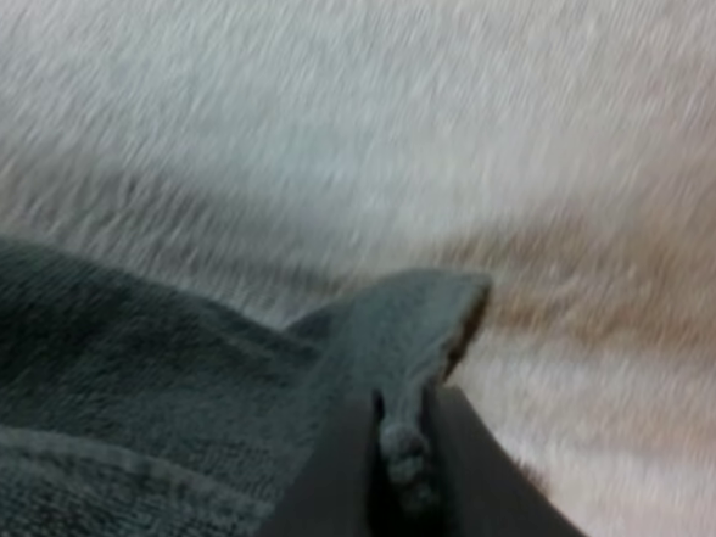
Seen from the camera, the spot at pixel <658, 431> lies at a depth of 294 mm.
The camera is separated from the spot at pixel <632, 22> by 304 mm.
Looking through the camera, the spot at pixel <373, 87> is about 332 mm away.
